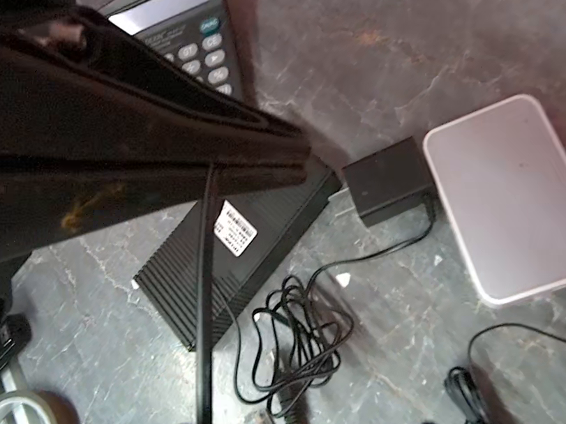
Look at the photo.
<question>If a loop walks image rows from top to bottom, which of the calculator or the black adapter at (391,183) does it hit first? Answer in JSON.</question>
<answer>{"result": "the calculator"}</answer>
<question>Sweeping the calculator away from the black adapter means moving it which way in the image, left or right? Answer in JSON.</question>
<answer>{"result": "left"}</answer>
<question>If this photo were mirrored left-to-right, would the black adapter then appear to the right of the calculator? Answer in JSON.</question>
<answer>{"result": "no"}</answer>
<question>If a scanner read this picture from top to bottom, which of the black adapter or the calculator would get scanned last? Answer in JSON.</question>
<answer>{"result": "the black adapter"}</answer>
